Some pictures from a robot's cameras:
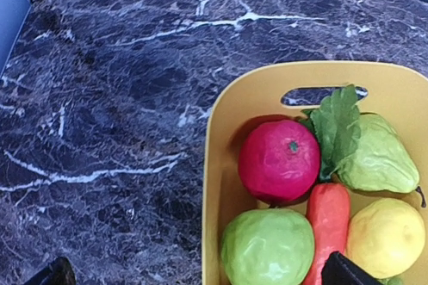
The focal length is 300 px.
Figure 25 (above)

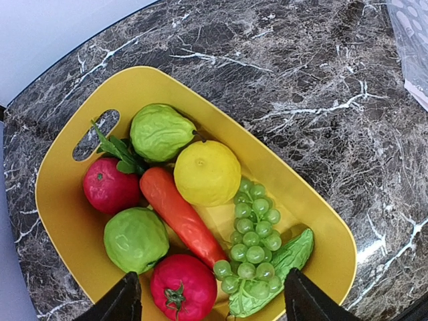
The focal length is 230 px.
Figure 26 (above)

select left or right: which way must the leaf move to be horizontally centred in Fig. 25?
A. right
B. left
B
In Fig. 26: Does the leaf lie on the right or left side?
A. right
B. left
B
